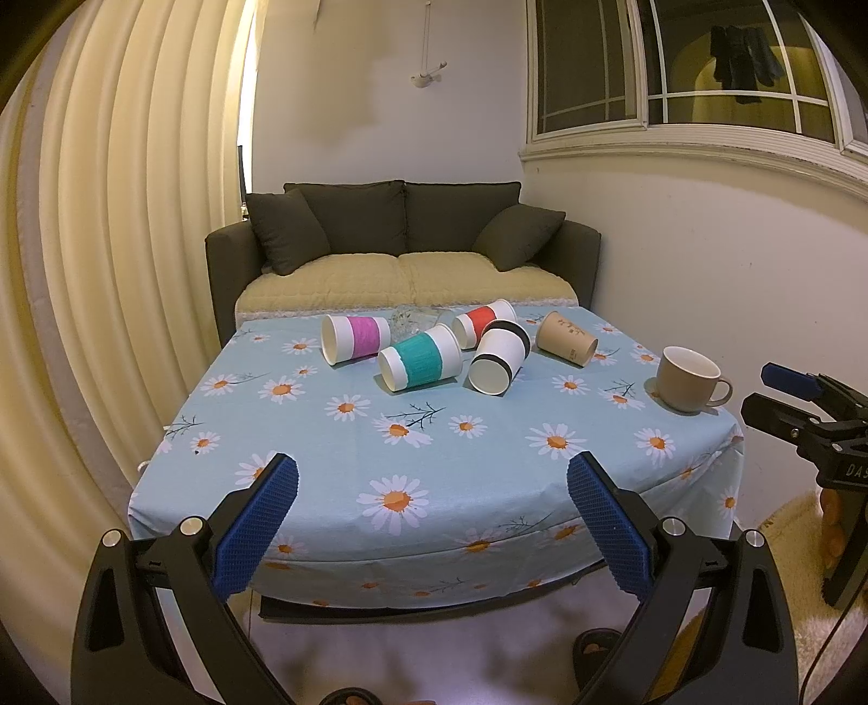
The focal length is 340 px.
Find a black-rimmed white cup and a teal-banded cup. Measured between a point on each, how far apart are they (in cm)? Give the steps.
Black-rimmed white cup: at (504, 346), depth: about 42.0 cm
Teal-banded cup: at (426, 358), depth: about 41.0 cm
Difference in the image plane: about 10.0 cm
Depth difference = 42.0 - 41.0 = 1.0 cm
Distance = sqrt(difference in the image plane^2 + depth difference^2) = sqrt(10.0^2 + 1.0^2) = 10.0 cm
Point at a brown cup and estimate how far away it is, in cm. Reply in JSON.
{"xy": [559, 336], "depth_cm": 49.7}
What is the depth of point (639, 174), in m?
0.784
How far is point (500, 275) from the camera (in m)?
1.094
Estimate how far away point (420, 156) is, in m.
1.396
